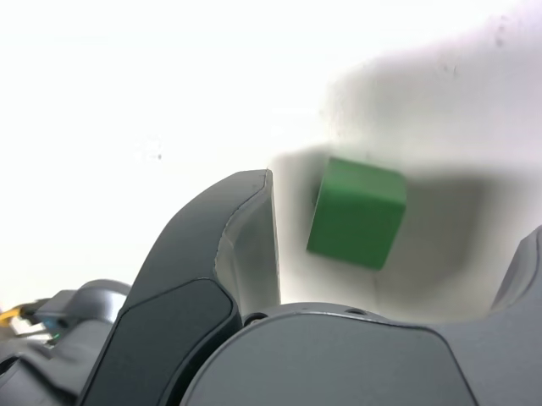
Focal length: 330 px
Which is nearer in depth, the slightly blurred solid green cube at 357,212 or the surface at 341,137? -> The closer one is the slightly blurred solid green cube at 357,212.
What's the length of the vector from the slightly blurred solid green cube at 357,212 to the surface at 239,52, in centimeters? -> It comes to 10.4 cm.
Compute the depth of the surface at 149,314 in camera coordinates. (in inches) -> I'd estimate 2.7 in.
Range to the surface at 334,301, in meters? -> I'd say 0.233 m.
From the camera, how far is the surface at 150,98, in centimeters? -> I'd say 19.9 cm.
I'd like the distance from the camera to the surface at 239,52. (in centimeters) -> Around 17.4 cm.
